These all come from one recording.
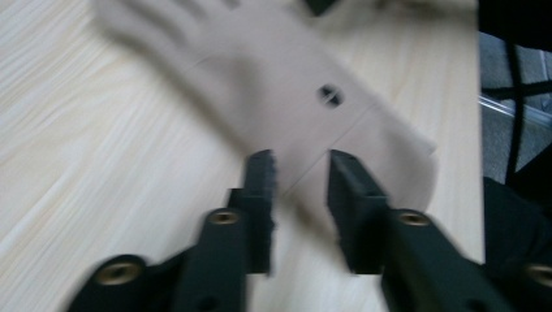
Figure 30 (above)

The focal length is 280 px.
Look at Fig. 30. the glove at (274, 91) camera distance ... 0.167 m
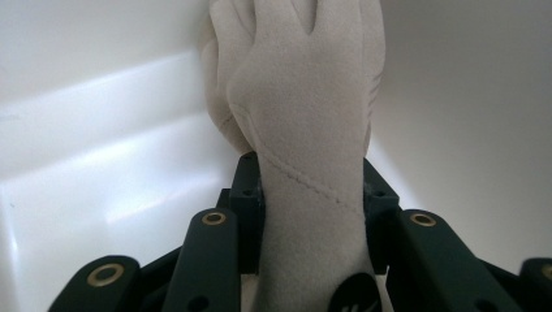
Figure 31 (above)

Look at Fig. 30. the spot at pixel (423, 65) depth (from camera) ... 0.234 m
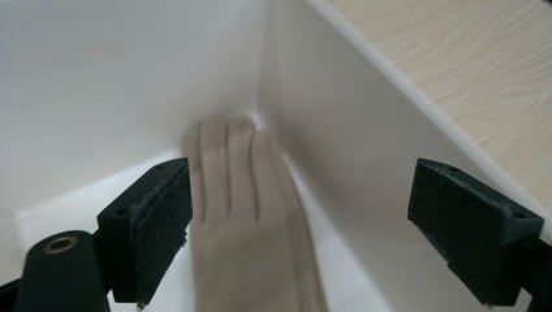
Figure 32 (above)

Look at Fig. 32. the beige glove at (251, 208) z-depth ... 0.231 m
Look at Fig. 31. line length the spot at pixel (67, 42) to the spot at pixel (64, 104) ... 0.039 m
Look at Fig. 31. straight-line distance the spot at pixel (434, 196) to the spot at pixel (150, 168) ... 0.175 m
